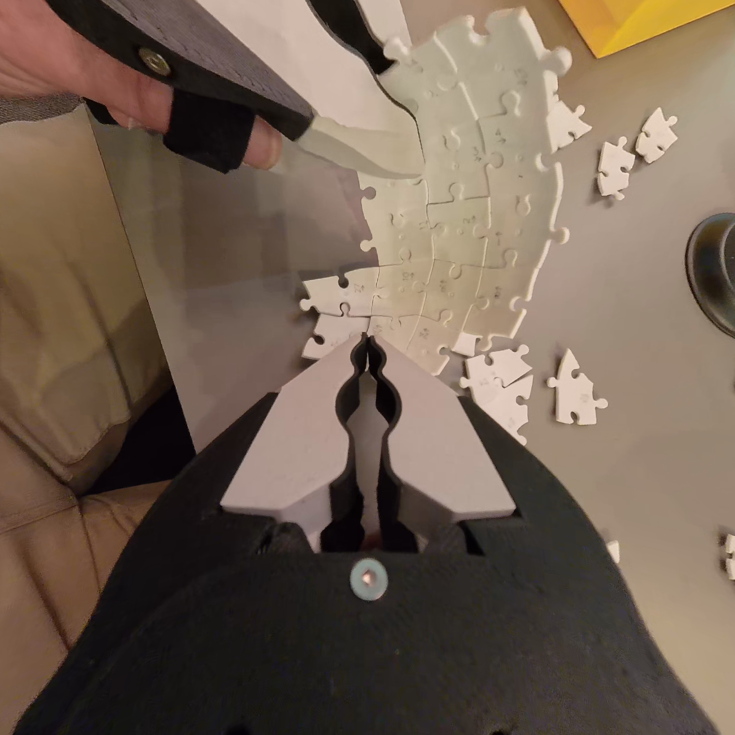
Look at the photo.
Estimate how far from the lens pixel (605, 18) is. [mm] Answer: That's 196 millimeters.
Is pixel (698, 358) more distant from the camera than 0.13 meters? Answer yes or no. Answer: yes
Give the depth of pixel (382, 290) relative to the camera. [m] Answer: Pixel (382, 290) sits about 0.159 meters away.
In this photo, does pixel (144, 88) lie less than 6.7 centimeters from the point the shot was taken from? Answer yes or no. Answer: no
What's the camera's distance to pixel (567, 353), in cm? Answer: Roughly 17.4 centimeters.
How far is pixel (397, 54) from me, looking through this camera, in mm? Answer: It's about 91 millimeters away.
